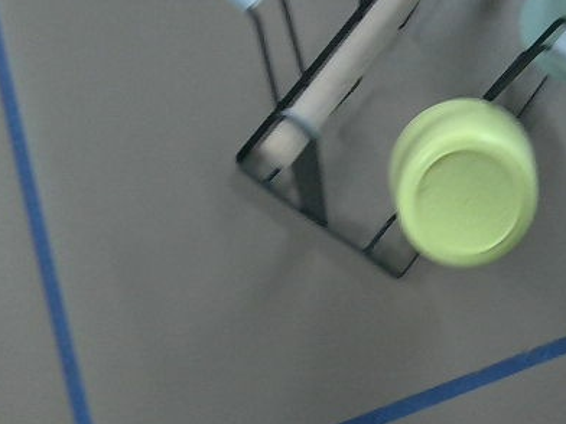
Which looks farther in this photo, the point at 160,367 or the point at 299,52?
the point at 299,52

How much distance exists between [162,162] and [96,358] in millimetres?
127

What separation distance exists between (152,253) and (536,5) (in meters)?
0.27

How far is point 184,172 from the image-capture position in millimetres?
440

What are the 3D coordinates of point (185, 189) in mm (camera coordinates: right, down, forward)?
(-62, -14, 437)

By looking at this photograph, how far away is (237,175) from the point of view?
1.434 feet

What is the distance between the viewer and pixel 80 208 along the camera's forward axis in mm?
440

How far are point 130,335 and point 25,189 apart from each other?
116 mm

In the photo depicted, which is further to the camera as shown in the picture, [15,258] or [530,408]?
[15,258]

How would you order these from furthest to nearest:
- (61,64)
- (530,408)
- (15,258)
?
1. (61,64)
2. (15,258)
3. (530,408)

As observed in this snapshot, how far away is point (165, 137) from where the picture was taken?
447mm

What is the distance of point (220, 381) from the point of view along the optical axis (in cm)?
41.4

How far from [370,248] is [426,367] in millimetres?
81

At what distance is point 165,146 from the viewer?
445 mm

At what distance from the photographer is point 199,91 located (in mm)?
453

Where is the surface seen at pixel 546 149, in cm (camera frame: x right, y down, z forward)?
(17.7, -4.2, 43.6)

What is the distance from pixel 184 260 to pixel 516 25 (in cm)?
27.8

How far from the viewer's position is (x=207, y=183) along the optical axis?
43.7 cm

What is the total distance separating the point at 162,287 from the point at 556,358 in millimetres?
249

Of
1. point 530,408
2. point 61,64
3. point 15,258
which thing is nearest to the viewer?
point 530,408

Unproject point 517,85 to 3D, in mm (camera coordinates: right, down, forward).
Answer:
(161, -87, 447)

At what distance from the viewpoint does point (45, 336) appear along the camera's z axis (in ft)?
1.40

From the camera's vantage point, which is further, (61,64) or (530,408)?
(61,64)
